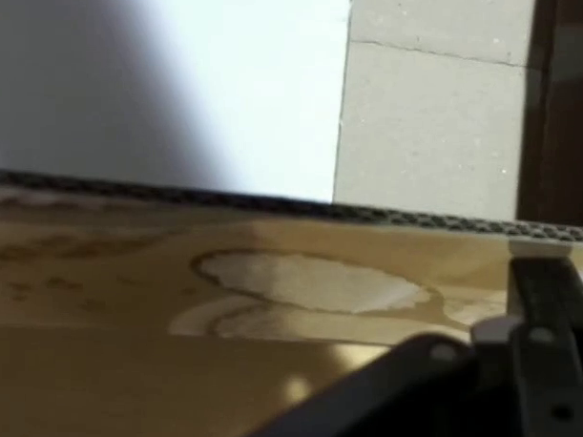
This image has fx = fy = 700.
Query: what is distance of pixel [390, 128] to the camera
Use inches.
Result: About 14.7 inches from the camera.
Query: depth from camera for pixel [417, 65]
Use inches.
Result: Pixel [417, 65] sits about 14.6 inches away.
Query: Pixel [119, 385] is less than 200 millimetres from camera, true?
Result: No.
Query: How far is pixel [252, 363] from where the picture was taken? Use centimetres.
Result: Roughly 37.5 centimetres.
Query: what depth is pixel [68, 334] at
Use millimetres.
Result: Depth: 368 millimetres.
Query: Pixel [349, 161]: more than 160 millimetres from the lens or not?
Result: Yes.
